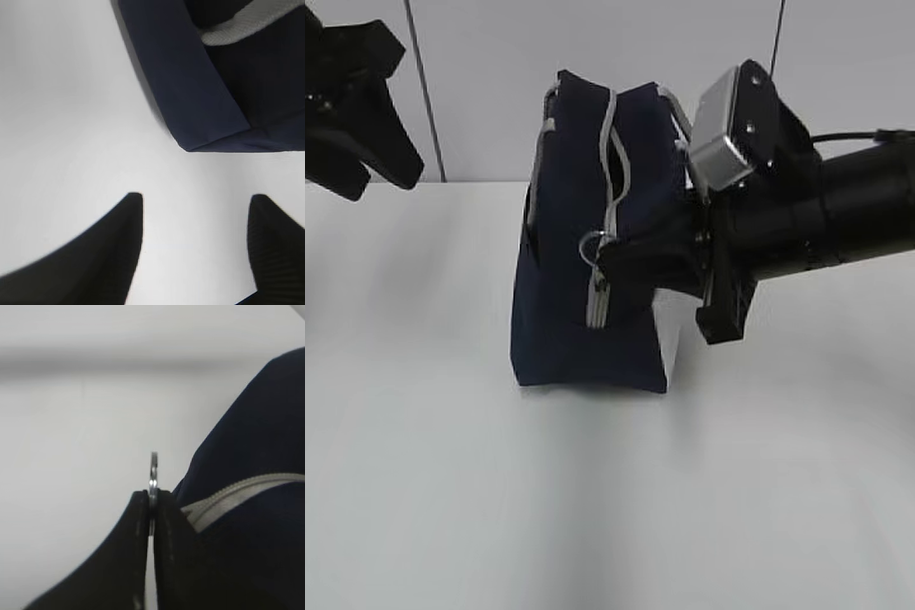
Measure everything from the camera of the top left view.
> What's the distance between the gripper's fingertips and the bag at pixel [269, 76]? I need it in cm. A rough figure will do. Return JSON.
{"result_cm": 11}
